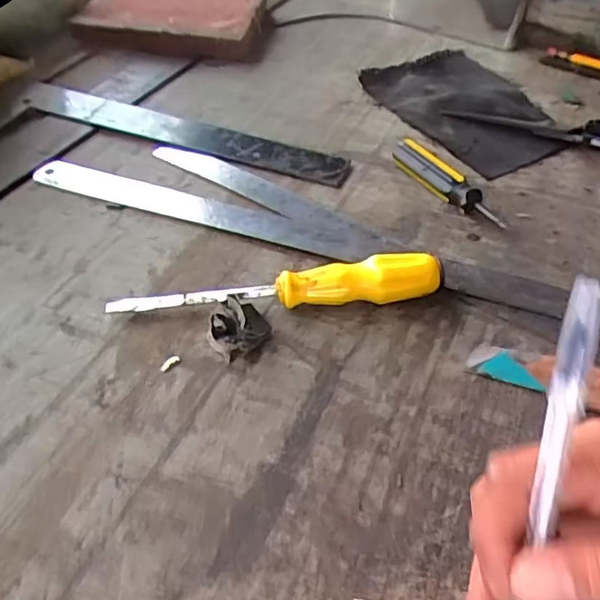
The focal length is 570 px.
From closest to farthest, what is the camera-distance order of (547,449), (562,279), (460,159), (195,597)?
(547,449) → (195,597) → (562,279) → (460,159)

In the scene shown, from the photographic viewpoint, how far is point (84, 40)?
60.6 cm

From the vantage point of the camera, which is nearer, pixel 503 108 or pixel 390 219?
pixel 390 219

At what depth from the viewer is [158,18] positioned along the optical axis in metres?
0.62

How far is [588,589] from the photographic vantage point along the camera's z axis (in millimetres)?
177

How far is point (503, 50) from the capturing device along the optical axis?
639 millimetres

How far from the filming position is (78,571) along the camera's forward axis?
0.25m

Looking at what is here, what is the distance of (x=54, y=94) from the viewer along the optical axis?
0.52 metres

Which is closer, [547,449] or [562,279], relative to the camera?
[547,449]

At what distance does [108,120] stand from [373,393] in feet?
1.13

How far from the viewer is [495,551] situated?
0.19 metres

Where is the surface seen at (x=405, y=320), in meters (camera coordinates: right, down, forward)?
(0.066, 0.013, 0.356)

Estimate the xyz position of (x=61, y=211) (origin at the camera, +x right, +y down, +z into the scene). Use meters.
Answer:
(-0.177, -0.066, 0.424)

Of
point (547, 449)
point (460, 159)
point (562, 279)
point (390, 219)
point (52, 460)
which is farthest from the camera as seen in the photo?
point (460, 159)

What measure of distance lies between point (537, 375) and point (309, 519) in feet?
0.51

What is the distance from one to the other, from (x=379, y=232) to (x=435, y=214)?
0.05m

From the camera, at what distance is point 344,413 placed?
0.31 metres

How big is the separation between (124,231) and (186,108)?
0.591 feet

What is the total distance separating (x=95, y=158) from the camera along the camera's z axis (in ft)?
1.53

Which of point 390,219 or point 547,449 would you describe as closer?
point 547,449

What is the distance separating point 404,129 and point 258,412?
1.043 ft

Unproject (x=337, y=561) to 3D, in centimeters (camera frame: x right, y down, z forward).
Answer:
(1.7, 11.6, 25.4)

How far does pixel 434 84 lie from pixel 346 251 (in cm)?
27.0
